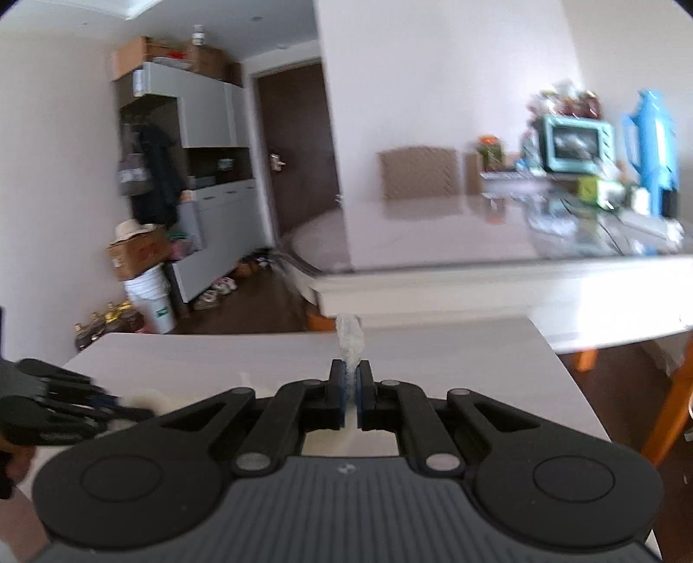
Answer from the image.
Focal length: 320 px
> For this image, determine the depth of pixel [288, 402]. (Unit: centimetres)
Maybe 8.3 centimetres.
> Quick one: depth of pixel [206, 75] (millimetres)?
Depth: 2244 millimetres.
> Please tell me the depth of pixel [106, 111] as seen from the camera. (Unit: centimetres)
157.1 centimetres.
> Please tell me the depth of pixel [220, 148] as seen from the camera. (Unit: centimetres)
It's 292.8 centimetres away.
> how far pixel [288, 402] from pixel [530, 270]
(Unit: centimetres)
Looks like 39.3 centimetres.
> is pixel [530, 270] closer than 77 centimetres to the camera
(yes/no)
Yes
